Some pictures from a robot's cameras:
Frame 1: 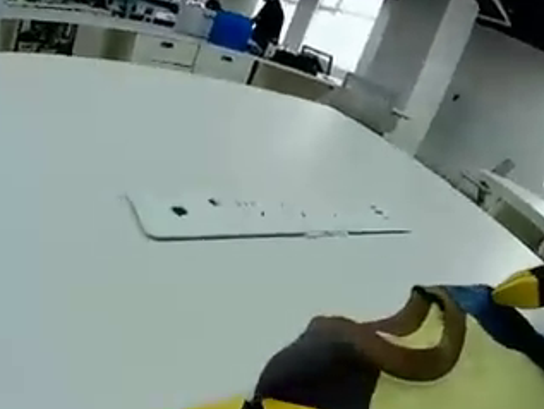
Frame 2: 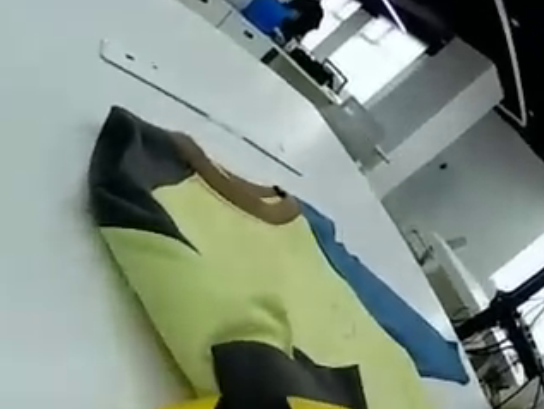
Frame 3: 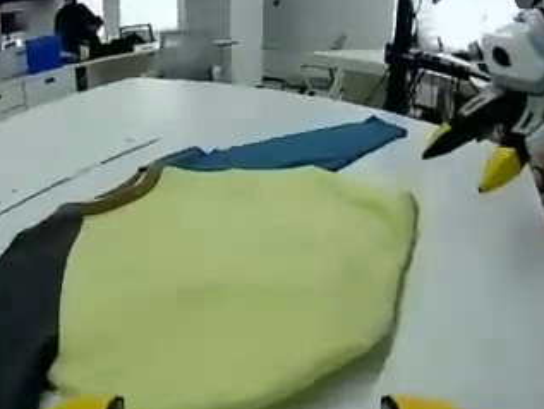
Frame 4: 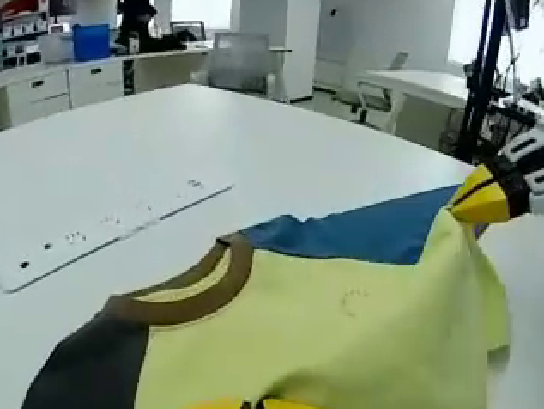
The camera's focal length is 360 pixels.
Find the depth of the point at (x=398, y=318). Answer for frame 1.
211 mm

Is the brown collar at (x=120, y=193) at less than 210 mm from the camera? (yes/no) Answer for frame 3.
no

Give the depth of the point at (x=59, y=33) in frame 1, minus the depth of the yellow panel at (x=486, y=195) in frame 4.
3179 mm

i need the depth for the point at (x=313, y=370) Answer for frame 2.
190 mm

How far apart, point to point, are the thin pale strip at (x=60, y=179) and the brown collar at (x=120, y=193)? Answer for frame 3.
124 mm

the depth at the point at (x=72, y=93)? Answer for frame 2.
207 mm

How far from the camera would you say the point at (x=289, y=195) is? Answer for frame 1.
333 mm

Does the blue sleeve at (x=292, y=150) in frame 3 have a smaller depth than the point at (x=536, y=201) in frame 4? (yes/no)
no

